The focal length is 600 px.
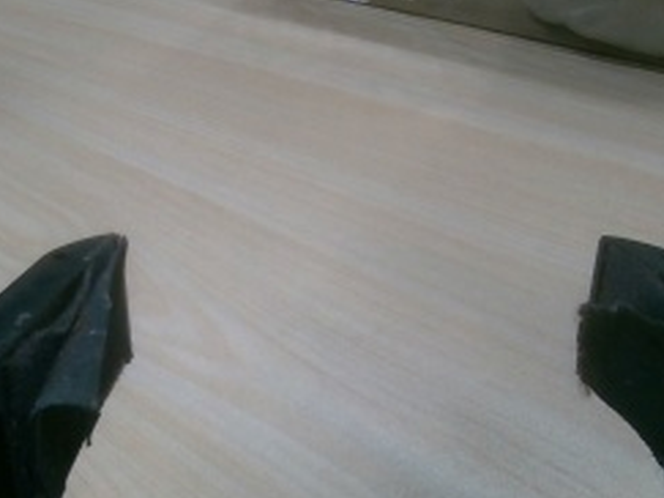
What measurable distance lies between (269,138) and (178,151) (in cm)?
4.0

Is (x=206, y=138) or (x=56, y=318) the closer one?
(x=56, y=318)

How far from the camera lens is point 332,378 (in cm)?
17.4

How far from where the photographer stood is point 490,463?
0.503ft

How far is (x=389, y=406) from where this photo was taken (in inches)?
6.56

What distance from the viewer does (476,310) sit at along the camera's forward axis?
7.17 inches

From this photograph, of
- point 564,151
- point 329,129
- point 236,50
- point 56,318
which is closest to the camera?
point 56,318

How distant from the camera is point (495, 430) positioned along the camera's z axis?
6.24 inches

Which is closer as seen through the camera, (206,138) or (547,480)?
(547,480)

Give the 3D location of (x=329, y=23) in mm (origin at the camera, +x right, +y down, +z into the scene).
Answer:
(-2, -118, 305)

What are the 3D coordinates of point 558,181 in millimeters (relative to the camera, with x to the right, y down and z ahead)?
(79, -24, 211)

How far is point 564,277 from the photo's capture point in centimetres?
18.5

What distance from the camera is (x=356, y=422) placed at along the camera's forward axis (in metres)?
0.17

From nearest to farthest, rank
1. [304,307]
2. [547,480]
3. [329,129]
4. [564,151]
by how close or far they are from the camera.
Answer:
[547,480] → [304,307] → [564,151] → [329,129]

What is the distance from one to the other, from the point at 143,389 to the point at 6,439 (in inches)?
4.78

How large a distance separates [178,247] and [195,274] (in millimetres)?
16

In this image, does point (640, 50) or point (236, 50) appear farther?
point (236, 50)

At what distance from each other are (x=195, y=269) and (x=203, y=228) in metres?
0.02

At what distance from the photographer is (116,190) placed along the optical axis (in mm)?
244

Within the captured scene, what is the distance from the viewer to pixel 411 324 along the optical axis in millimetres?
182

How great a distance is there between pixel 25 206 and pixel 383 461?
0.18 metres

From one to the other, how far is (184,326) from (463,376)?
0.291ft

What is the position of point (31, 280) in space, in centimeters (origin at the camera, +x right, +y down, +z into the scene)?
(-4.0, 0.4, 7.7)
